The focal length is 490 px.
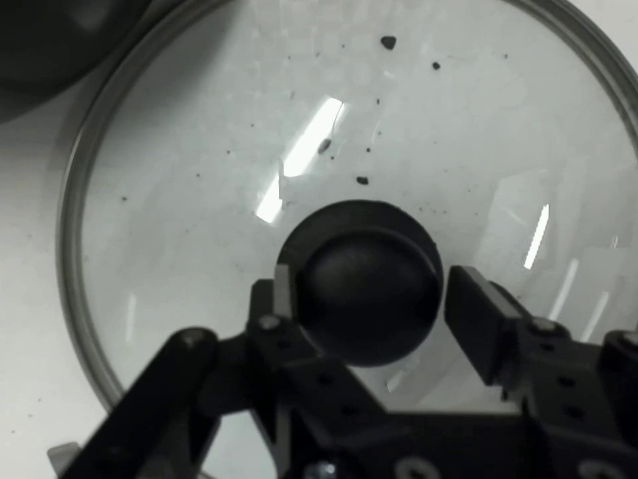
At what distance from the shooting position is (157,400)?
93 mm

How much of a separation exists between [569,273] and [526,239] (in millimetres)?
23

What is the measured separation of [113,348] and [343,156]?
0.135 m

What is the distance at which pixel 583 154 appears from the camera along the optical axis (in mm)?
203

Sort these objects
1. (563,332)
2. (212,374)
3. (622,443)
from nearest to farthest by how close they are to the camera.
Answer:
(622,443) < (212,374) < (563,332)

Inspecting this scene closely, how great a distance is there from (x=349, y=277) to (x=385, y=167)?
0.217 feet

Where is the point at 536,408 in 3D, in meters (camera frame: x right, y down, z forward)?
(0.040, 0.031, 0.093)

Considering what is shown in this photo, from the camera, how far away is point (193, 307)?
214mm

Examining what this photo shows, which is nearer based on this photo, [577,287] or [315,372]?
[315,372]

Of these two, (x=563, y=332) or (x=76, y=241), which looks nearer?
(x=563, y=332)

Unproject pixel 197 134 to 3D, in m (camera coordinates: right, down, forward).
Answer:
(-0.051, -0.044, 0.203)

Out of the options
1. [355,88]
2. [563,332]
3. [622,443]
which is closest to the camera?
[622,443]

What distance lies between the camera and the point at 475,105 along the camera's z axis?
201 mm

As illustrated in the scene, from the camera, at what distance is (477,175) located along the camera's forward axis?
20.5 centimetres

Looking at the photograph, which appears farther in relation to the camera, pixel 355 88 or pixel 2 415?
pixel 2 415

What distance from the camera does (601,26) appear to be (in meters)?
0.198

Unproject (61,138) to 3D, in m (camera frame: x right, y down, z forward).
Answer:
(-0.112, -0.044, 0.205)

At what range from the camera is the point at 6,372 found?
8.63 inches

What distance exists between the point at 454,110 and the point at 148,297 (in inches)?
6.00

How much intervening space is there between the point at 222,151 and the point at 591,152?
5.86 inches

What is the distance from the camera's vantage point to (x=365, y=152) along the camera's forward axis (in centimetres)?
20.4

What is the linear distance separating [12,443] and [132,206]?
5.17 inches

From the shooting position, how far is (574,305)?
212mm
